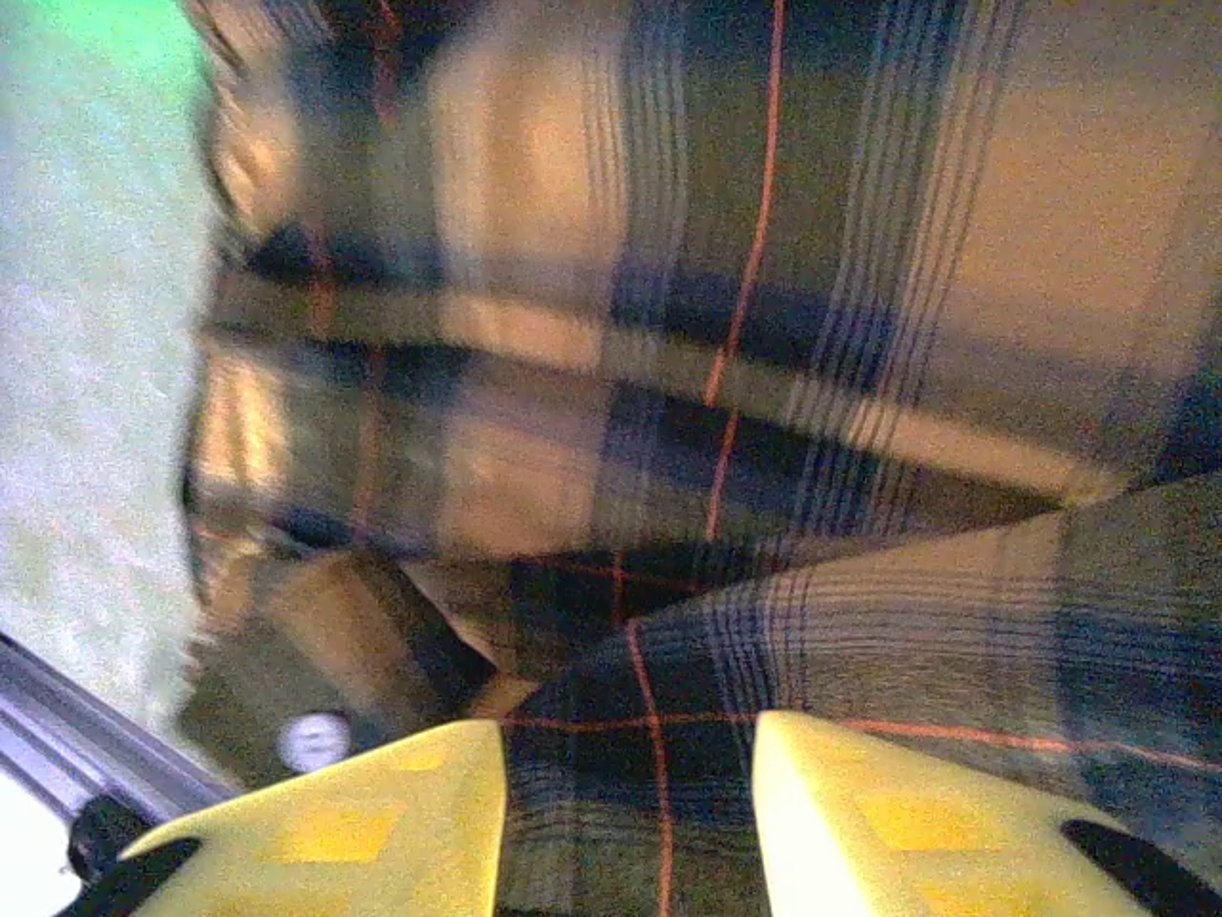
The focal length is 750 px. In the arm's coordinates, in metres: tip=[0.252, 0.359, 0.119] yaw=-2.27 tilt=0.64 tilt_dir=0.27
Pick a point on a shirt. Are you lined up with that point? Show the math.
Shirt: pixel (764, 289)
Where the gripper would land, going straight down: (833, 585)
Error right in the image: about -0.021 m
Error up in the image: about 0.070 m
Image right, in the arm's axes = (cos(yaw), sin(yaw)) = (cos(-2.27), sin(-2.27)) = (-0.644, -0.765)
Image up, in the arm's axes = (-sin(yaw), cos(yaw)) = (0.765, -0.644)
Move = error right * image right + error up * image up = -0.021 * (-0.644, -0.765) + 0.070 * (0.765, -0.644) = (0.067, -0.029) m
New position = tip + move = (0.252, 0.359) + (0.067, -0.029) = (0.319, 0.330) m
Length of the move = sqrt(0.067^2 + (-0.029)^2) = 0.073 m
Lined up (within 0.02 m)? 0.073 >= 0.02, so no
